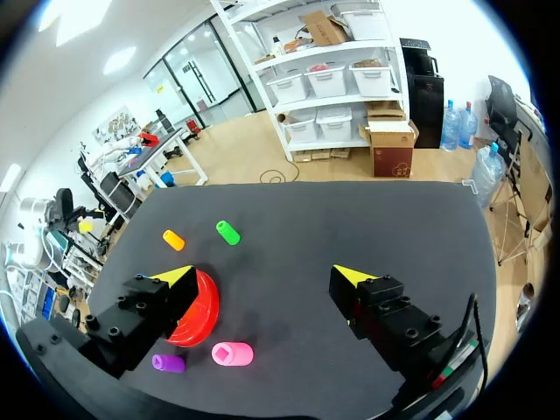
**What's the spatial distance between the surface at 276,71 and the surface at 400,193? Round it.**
approx 188 cm

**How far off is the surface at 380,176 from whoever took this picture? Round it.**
About 129 cm.

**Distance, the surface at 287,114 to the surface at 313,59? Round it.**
Best guess: 66 cm.

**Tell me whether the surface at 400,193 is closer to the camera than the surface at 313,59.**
yes

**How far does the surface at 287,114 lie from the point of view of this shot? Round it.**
Somewhere near 170 cm.

